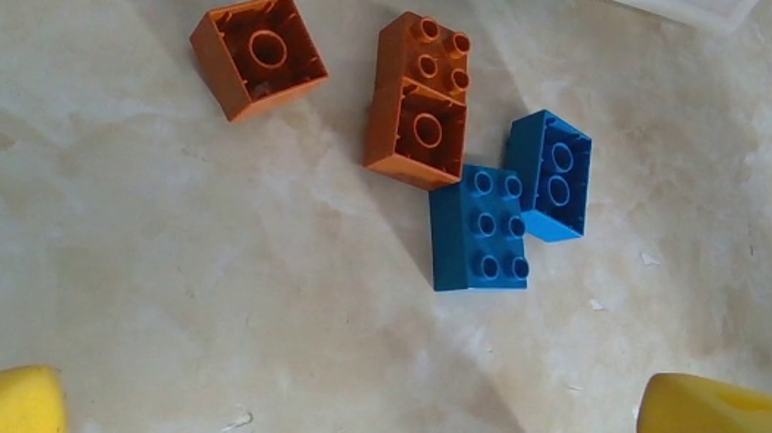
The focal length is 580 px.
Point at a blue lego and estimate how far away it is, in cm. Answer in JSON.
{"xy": [479, 228], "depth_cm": 21.3}
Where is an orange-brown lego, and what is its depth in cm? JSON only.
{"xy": [260, 63], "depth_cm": 18.2}
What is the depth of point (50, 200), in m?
0.162
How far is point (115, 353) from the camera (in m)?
0.163
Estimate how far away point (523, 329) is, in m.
0.246
